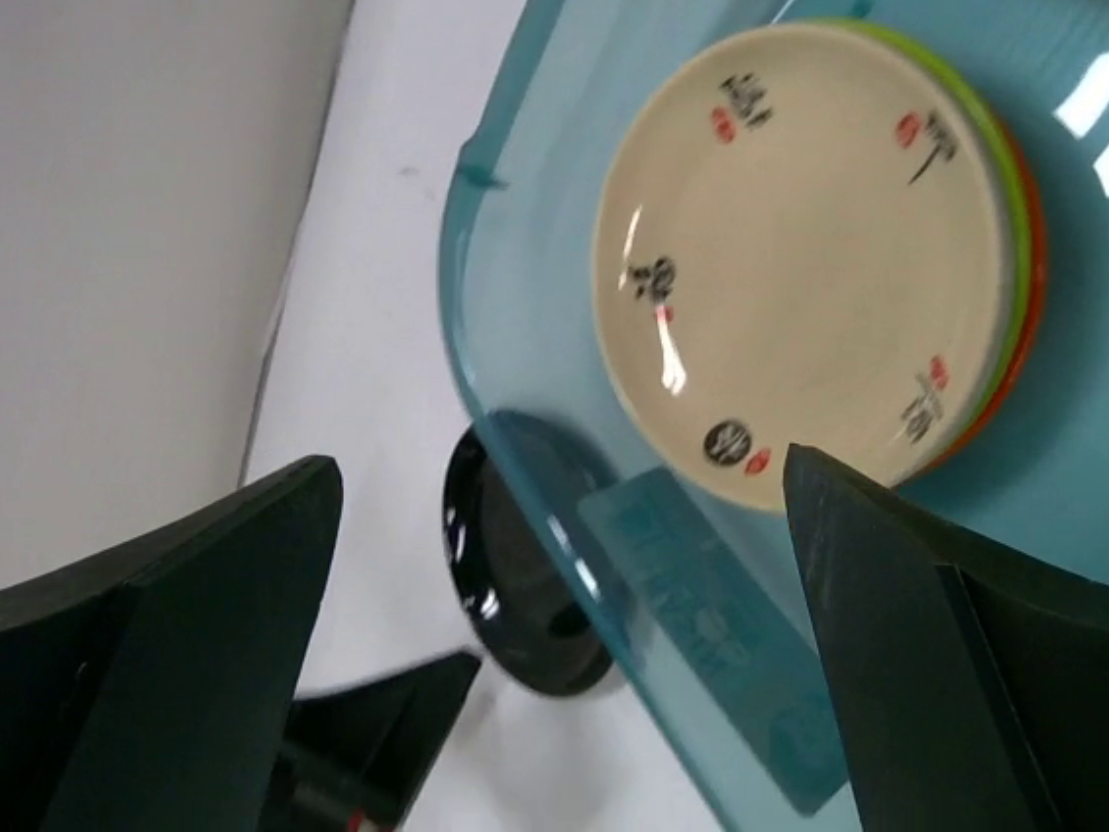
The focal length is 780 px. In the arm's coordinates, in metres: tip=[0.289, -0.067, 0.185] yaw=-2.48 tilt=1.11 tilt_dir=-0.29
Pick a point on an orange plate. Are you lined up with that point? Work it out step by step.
Orange plate: pixel (992, 409)
Going straight down, the gripper lands at: (882, 413)
Offset right in the image ≈ 0.024 m
Offset up in the image ≈ 0.002 m
Image right, in the arm's axes = (cos(yaw), sin(yaw)) = (cos(-2.48), sin(-2.48)) = (-0.789, -0.614)
Image up, in the arm's axes = (-sin(yaw), cos(yaw)) = (0.614, -0.789)
Move = offset right × image right + offset up × image up = 0.024 × (-0.789, -0.614) + 0.002 × (0.614, -0.789) = (-0.018, -0.016) m
Goal = tip + move = (0.289, -0.067) + (-0.018, -0.016) = (0.271, -0.083) m
Distance to move = √((-0.018)² + (-0.016)²) = 0.024 m
Lined up (within 0.02 m)? 0.024 ≥ 0.02, so no
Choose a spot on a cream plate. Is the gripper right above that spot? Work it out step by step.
Cream plate: pixel (807, 261)
Going straight down, the gripper lands at: (882, 413)
Offset right in the image ≈ -0.025 m
Offset up in the image ≈ 0.046 m
Image right, in the arm's axes = (cos(yaw), sin(yaw)) = (cos(-2.48), sin(-2.48)) = (-0.789, -0.614)
Image up, in the arm's axes = (-sin(yaw), cos(yaw)) = (0.614, -0.789)
Move = offset right × image right + offset up × image up = -0.025 × (-0.789, -0.614) + 0.046 × (0.614, -0.789) = (0.048, -0.021) m
Goal = tip + move = (0.289, -0.067) + (0.048, -0.021) = (0.337, -0.088) m
Distance to move = √(0.048² + (-0.021)²) = 0.052 m
Lined up (within 0.02 m)? 0.052 ≥ 0.02, so no
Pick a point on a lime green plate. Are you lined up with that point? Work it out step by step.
Lime green plate: pixel (962, 89)
Going straight down, the gripper lands at: (882, 413)
Offset right in the image ≈ 0.026 m
Offset up in the image ≈ 0.087 m
Image right, in the arm's axes = (cos(yaw), sin(yaw)) = (cos(-2.48), sin(-2.48)) = (-0.789, -0.614)
Image up, in the arm's axes = (-sin(yaw), cos(yaw)) = (0.614, -0.789)
Move = offset right × image right + offset up × image up = 0.026 × (-0.789, -0.614) + 0.087 × (0.614, -0.789) = (0.033, -0.085) m
Goal = tip + move = (0.289, -0.067) + (0.033, -0.085) = (0.322, -0.152) m
Distance to move = √(0.033² + (-0.085)²) = 0.091 m
Lined up (within 0.02 m)? 0.091 ≥ 0.02, so no
